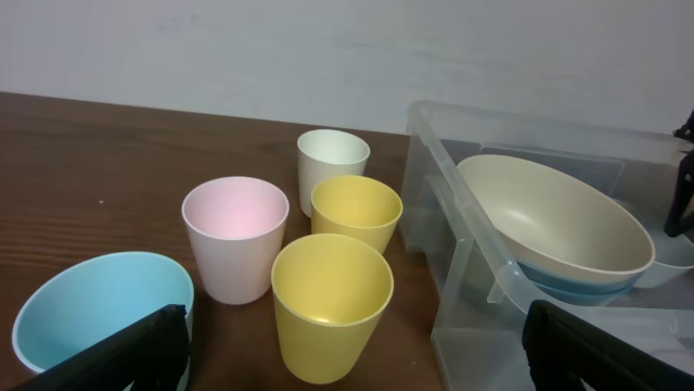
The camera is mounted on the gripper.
### The blue cup seen at (116,287) stays put; to reach it, must the white cup seen at (333,151) move farther from the camera or closer to it?
closer

### Keeping the white cup seen at (333,151) where it is, which way must the blue cup seen at (116,287) be moved to reach it, right or left?
right

### For the blue cup seen at (116,287) to end up at the pink cup seen at (234,210), does it shift right or left?
right

